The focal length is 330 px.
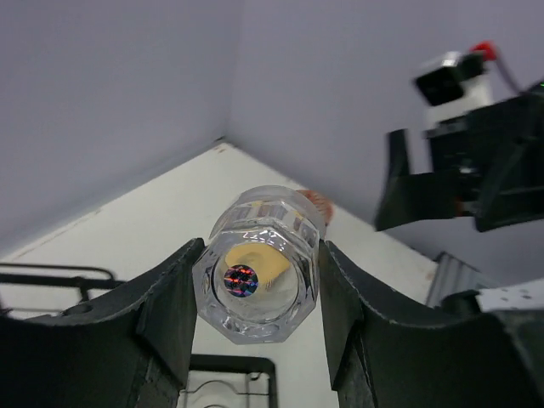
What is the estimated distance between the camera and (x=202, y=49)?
79.5cm

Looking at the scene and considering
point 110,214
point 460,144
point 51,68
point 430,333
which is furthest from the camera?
point 110,214

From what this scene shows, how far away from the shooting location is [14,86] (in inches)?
19.44

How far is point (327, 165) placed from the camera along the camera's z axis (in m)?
0.943

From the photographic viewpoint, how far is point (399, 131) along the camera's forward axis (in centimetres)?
34.9

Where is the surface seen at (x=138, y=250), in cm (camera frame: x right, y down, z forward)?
(-28.0, 8.8, 66.8)

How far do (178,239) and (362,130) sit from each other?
20.40 inches

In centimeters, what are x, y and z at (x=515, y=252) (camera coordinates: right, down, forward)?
(56.9, 10.9, 78.3)

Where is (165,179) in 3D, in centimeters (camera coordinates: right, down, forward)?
(-28.5, -6.8, 84.3)

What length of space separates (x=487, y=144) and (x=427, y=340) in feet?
0.987

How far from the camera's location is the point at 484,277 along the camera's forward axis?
2.753 ft

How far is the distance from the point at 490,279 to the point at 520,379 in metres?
0.970

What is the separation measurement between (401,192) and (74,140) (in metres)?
0.600

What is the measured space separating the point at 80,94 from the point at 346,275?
2.141 feet

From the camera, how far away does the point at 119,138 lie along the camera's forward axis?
71.8 cm

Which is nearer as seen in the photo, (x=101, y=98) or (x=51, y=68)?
(x=51, y=68)

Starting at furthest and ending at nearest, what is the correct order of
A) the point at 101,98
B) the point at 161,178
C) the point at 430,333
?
the point at 161,178 → the point at 101,98 → the point at 430,333

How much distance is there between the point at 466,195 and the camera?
32.3 centimetres

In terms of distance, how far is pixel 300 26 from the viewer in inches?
31.41

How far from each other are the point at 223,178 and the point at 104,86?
0.364 metres

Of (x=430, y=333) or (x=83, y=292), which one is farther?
(x=83, y=292)

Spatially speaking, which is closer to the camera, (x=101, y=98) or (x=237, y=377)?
(x=237, y=377)

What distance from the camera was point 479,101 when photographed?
0.310 metres
